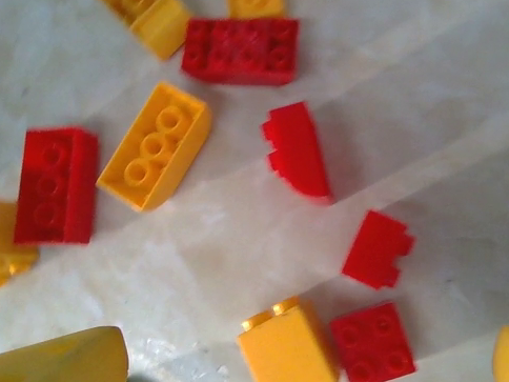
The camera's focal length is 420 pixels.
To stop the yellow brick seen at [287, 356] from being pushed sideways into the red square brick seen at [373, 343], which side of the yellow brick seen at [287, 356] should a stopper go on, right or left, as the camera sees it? right
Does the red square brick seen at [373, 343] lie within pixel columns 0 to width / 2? no
